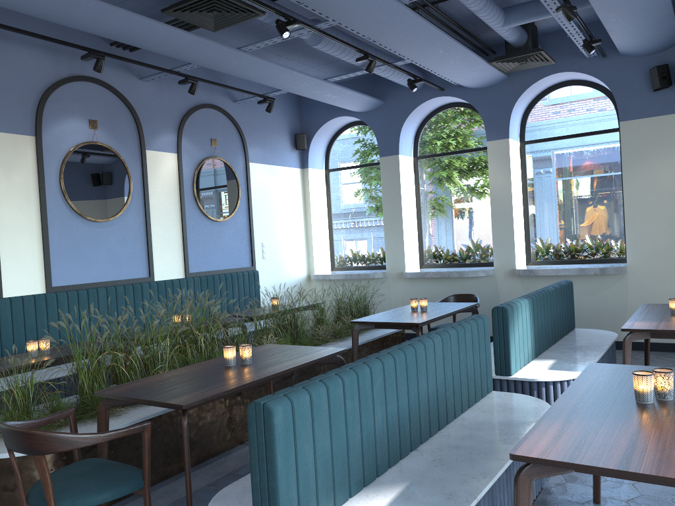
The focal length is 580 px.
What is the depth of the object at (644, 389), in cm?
236.6
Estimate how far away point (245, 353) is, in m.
3.600
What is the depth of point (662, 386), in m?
2.352
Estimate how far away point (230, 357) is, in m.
3.575
